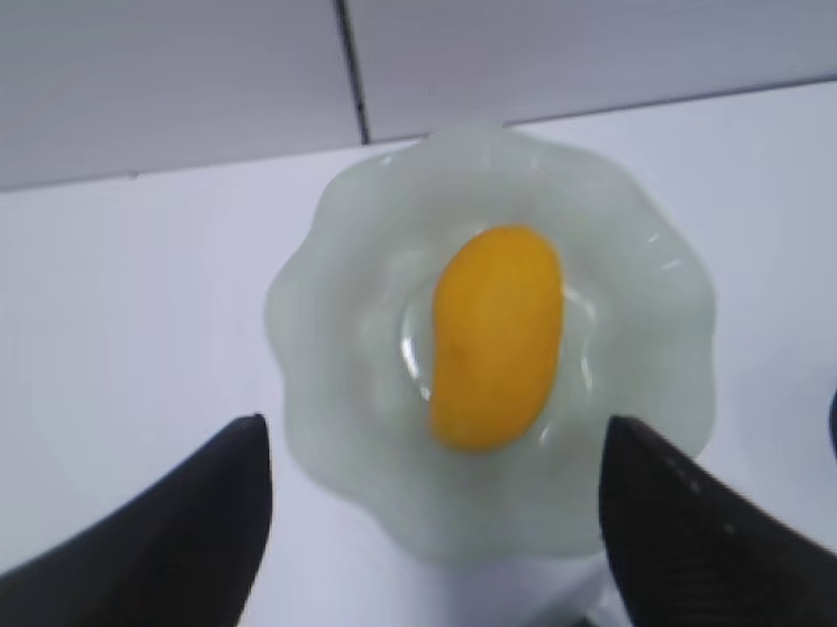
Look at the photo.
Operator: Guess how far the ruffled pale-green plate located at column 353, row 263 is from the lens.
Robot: Somewhere near 32.9 cm.
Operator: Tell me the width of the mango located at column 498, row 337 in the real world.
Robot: My estimate is 6.1 cm.
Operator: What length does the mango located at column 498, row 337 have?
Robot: It measures roughly 11.1 cm.
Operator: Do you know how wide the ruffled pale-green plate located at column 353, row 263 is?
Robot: I'd say 22.5 cm.
